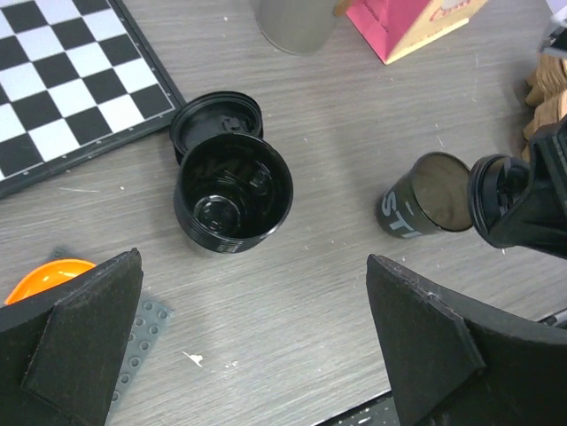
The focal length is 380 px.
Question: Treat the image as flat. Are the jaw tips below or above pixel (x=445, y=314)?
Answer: Above.

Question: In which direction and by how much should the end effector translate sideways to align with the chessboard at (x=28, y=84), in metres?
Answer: Left 0.230 m.

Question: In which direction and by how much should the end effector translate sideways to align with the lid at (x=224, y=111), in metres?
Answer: Left 0.033 m.

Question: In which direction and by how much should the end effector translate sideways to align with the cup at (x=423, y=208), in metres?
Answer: Right 0.165 m.

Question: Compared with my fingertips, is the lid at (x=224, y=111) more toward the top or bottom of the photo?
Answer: Top.

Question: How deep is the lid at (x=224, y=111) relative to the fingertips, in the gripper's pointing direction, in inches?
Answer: 9.8 in.

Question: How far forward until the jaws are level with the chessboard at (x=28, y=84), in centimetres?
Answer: 26.4 cm.

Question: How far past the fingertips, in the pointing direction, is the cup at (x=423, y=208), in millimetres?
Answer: 167 mm.

